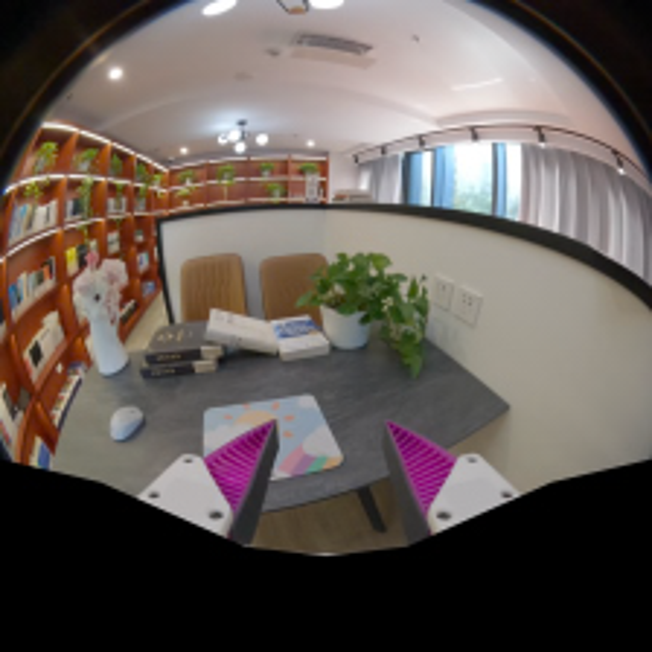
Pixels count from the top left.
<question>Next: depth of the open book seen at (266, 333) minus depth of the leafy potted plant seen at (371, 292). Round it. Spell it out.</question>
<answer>Five inches.</answer>
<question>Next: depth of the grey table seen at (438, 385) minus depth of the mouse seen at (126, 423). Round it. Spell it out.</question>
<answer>Nine inches.</answer>
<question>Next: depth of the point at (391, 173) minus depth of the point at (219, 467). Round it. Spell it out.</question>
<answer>One hundred thirty-three inches.</answer>
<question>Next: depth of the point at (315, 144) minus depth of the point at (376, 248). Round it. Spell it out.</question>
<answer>Ninety-five inches.</answer>
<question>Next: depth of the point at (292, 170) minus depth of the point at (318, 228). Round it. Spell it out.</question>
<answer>Ninety-six inches.</answer>
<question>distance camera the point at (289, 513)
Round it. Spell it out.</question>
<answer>Thirty-five inches.</answer>
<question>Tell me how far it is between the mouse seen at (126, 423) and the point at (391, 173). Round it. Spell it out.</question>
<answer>One hundred seventy inches.</answer>
